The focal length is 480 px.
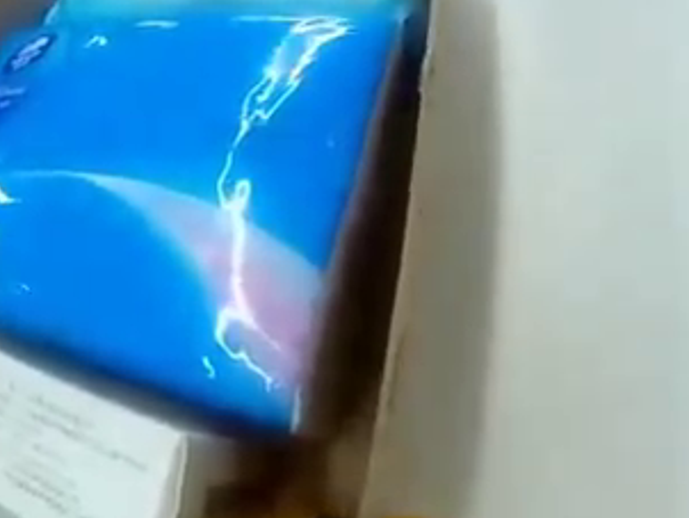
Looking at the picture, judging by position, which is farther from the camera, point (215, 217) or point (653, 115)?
point (653, 115)

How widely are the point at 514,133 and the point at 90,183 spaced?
126 millimetres

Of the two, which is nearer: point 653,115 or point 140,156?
point 140,156

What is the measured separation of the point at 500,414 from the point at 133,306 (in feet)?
0.310

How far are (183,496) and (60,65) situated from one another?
4.38 inches

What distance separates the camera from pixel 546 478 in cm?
11.2

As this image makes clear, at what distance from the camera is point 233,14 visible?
0.349 feet

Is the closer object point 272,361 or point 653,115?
point 272,361

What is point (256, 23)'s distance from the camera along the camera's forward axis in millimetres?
104

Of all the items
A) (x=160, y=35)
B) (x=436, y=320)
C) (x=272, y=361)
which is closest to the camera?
(x=272, y=361)

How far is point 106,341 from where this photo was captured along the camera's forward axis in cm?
8.2

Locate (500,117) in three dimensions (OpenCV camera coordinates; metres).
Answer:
(0.052, -0.048, 0.152)

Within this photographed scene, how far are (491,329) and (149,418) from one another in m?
0.093

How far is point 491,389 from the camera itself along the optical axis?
12.2 cm

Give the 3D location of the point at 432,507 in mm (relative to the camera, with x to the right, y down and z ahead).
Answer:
(23, 64, 112)

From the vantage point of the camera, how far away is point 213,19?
0.106 meters

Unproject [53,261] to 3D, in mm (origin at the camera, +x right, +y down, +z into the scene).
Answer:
(-60, -1, 87)

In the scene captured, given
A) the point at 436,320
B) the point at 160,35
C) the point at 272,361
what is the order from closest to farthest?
the point at 272,361 < the point at 160,35 < the point at 436,320

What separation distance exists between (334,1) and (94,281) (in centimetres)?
8.5

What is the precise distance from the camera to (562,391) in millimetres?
120

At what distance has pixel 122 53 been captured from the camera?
104 mm

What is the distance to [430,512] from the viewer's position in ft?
0.366
